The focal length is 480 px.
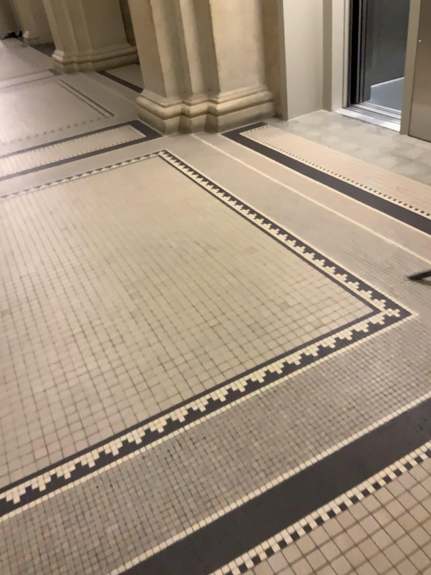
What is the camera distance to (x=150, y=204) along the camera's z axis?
10.2 ft

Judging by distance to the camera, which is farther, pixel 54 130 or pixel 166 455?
pixel 54 130

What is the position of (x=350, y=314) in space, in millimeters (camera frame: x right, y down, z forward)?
(563, 137, 1997)

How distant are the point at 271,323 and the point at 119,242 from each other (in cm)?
115

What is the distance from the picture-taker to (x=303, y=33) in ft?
12.7

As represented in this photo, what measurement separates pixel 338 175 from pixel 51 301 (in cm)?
196

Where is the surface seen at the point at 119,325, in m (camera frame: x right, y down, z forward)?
(-0.42, 0.20, 2.12)

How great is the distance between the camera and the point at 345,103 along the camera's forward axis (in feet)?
14.3

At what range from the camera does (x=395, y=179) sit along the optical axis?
118 inches

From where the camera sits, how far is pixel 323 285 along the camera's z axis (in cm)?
218

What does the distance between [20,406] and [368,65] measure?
14.2 feet

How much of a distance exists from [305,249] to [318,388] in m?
0.93

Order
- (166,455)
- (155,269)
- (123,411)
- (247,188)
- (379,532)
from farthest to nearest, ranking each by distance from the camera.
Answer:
(247,188)
(155,269)
(123,411)
(166,455)
(379,532)

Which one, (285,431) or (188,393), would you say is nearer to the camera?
(285,431)

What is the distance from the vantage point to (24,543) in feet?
4.45

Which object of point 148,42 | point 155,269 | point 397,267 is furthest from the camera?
point 148,42

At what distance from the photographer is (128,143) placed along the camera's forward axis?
4.22m

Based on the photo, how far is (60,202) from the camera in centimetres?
332

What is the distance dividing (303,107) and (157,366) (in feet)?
10.2

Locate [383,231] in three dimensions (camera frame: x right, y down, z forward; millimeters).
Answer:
(882, -260, 2508)

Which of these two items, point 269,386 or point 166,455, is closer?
point 166,455

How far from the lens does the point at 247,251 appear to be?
2502 millimetres

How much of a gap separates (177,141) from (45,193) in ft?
3.99
